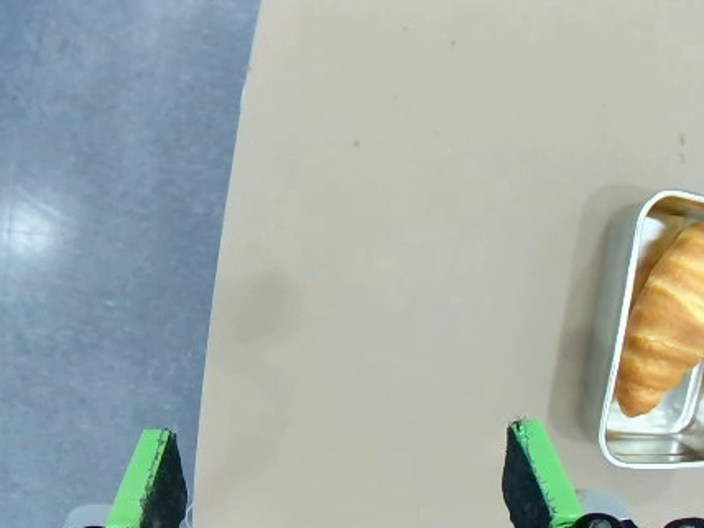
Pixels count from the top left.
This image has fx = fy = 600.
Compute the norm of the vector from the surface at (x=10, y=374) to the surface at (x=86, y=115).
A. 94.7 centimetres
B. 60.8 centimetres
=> B
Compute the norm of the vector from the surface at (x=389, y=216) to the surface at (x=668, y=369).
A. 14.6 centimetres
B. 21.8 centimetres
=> B
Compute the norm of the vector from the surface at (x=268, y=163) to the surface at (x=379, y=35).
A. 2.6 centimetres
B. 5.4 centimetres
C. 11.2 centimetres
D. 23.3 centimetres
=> C
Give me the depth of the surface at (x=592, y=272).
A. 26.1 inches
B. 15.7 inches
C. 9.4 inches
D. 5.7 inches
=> B
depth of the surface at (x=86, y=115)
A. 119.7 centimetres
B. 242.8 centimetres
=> A
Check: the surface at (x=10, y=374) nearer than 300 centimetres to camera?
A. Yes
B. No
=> A
